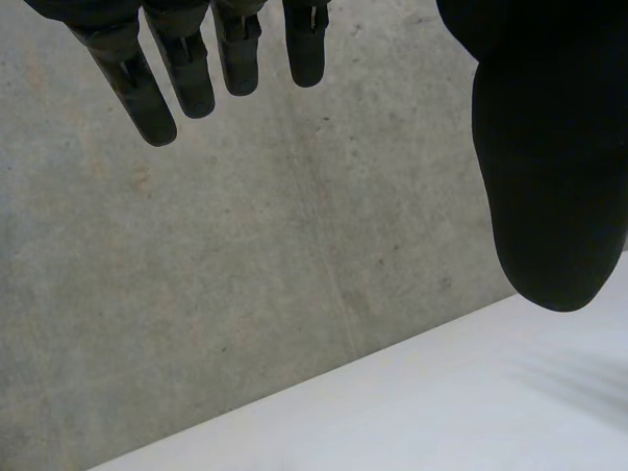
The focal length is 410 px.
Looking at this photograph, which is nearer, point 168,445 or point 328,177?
point 168,445

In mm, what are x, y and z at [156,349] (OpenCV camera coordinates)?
(-251, 182, 653)

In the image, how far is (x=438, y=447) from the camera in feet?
1.352

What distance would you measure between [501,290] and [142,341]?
668 millimetres

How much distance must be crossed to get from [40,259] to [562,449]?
27.66 inches

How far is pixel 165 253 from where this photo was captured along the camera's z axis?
65.9 cm

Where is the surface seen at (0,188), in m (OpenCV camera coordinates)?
(-0.464, -0.070, 0.606)

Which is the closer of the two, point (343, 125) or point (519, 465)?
point (519, 465)

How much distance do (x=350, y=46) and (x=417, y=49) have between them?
134 millimetres

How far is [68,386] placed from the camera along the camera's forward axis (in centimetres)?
62.2

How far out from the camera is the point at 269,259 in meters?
0.698

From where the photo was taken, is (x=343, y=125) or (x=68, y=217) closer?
(x=68, y=217)

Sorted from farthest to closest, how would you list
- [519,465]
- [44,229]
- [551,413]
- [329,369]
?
[329,369] → [44,229] → [551,413] → [519,465]

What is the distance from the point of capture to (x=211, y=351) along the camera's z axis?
2.210 feet

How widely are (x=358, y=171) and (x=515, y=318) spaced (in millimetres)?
370

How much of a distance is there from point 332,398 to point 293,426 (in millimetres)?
77

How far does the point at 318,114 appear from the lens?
0.724m

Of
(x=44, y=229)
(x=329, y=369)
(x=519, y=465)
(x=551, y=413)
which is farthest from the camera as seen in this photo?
(x=329, y=369)

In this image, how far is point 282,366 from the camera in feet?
2.299

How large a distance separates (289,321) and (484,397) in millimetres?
338

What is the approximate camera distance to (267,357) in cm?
69.5

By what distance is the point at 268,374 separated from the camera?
69.4 centimetres

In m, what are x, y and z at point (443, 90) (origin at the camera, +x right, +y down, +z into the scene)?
(0.249, -0.281, 0.783)
